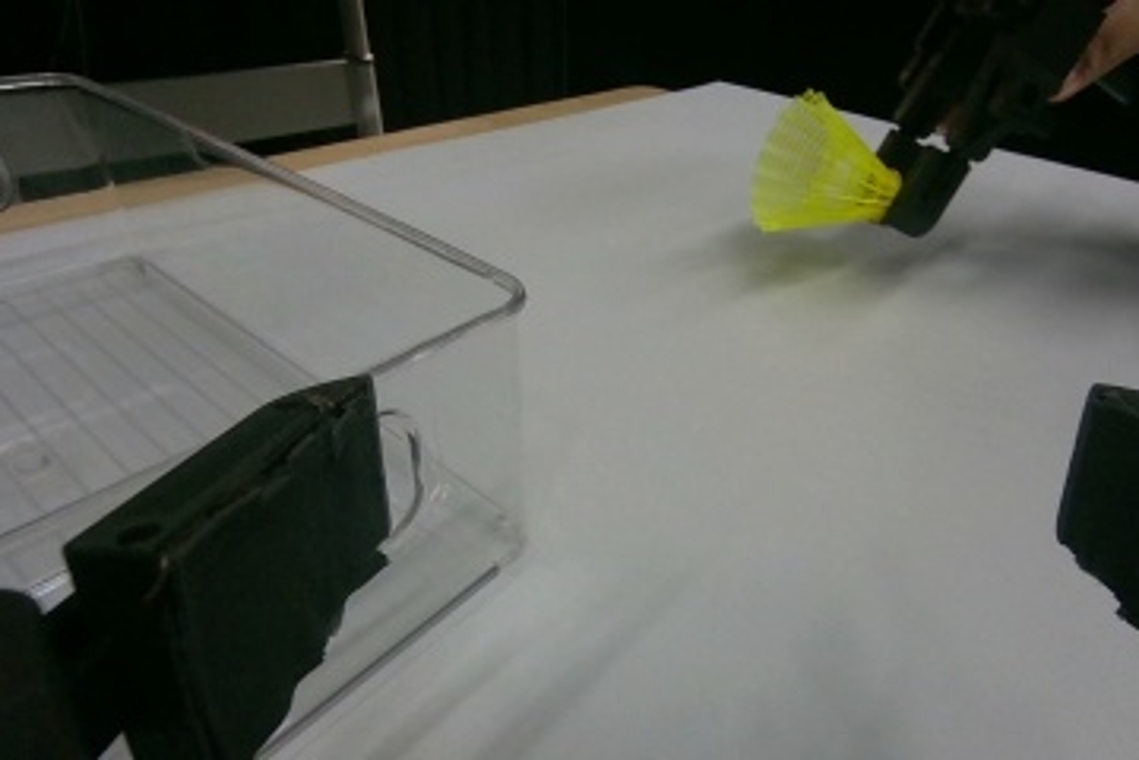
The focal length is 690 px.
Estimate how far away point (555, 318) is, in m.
0.292
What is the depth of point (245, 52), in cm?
170.6
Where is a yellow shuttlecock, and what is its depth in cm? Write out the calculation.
Pixel: (824, 182)
Opposite edges: (763, 229), (859, 137)
Size in pixels = sqrt((859 - 763)^2 + (229 - 137)^2) = 133 px
Real size: about 5.8 cm
Depth = focal length * real size / size in pixels = 690 * 5.8 / 133 = 30.1 cm
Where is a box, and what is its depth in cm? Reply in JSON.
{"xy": [204, 286], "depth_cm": 27.5}
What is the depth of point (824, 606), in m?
0.184
